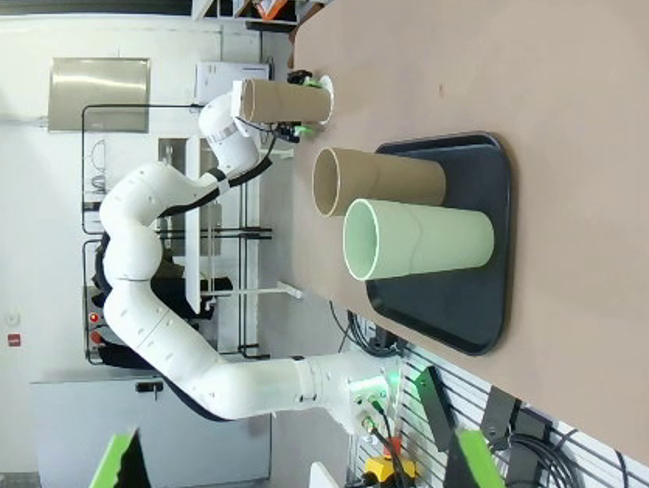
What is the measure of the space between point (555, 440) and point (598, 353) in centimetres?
29.3

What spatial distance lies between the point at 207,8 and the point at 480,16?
342.2 centimetres

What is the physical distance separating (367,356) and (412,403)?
0.146 metres

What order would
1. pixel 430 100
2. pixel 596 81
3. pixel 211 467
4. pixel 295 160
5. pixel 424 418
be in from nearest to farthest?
pixel 596 81 → pixel 430 100 → pixel 424 418 → pixel 295 160 → pixel 211 467

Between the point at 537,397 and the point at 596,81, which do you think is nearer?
the point at 596,81

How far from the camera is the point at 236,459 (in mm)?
4300

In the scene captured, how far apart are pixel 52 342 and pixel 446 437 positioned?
13.227 feet

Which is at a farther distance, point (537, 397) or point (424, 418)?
point (424, 418)

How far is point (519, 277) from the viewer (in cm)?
59.2

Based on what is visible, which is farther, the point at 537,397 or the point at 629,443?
the point at 537,397

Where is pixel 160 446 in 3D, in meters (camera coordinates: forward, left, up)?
(4.061, 1.281, -1.606)

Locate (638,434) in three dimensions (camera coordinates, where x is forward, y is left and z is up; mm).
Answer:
(425, -288, -164)

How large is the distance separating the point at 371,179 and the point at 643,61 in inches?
13.64

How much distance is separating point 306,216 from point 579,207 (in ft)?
2.504

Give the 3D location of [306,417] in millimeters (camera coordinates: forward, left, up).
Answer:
(3771, 112, -1213)

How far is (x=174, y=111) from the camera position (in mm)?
4251

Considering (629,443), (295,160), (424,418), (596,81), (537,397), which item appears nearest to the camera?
(629,443)

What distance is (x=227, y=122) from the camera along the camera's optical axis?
1185mm

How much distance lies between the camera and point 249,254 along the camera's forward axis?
4.384 m

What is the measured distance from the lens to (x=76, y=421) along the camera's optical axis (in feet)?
12.555

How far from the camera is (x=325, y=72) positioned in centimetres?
109.3

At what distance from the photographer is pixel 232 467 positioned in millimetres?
4290

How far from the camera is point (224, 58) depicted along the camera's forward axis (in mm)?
4337
